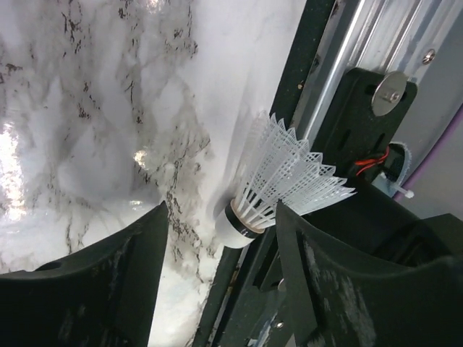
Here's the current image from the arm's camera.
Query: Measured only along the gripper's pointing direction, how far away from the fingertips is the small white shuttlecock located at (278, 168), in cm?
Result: 1.8 cm.
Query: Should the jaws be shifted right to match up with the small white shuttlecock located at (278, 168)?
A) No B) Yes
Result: B
